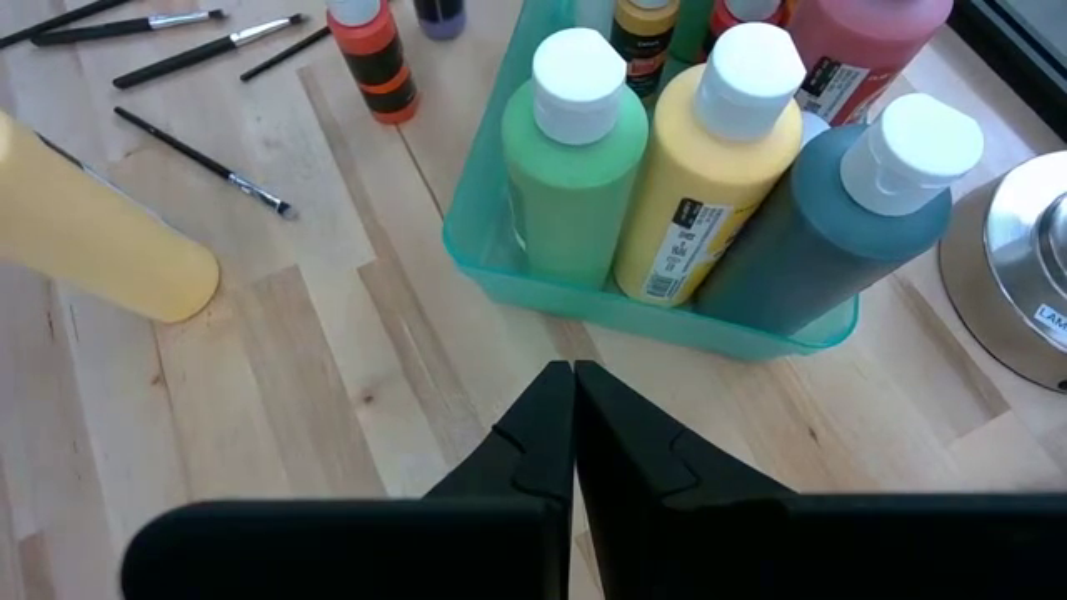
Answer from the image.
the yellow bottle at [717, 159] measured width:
45 mm
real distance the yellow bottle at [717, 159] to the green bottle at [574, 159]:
46 mm
